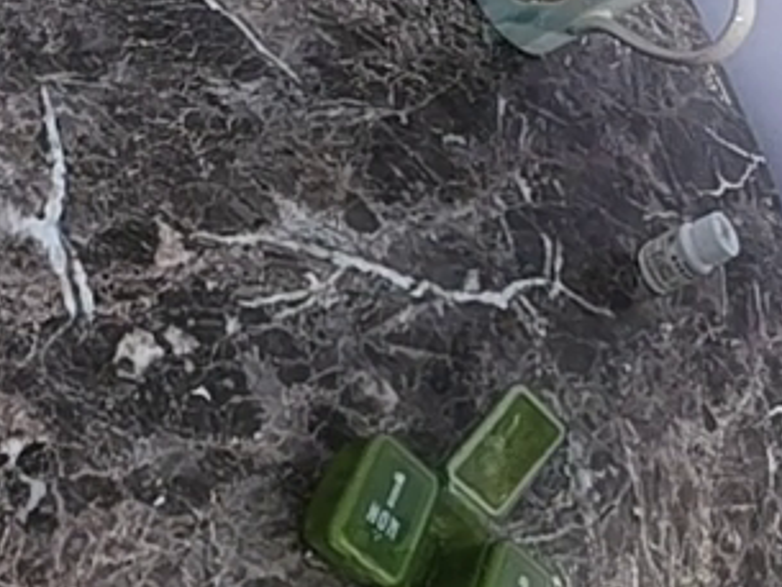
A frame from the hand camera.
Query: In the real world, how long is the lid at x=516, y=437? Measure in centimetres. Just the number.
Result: 4.1
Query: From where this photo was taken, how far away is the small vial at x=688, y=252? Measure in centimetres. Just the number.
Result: 45.0
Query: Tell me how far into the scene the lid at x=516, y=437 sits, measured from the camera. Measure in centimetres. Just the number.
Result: 28.2
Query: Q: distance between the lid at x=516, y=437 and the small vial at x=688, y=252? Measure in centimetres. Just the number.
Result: 20.4
